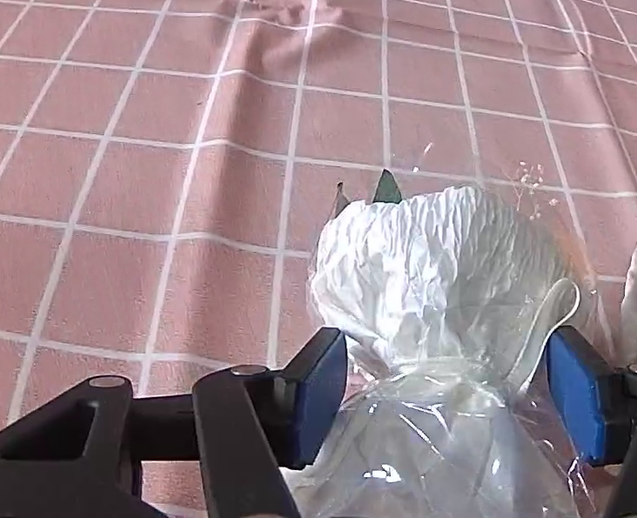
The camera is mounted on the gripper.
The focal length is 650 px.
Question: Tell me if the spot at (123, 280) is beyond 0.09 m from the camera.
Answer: Yes

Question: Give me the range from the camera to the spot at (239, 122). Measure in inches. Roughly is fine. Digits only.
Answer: 10

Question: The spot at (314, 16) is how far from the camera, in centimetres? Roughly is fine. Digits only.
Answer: 32

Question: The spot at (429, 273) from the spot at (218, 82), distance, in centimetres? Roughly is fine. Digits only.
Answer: 17

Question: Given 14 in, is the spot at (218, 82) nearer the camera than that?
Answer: Yes

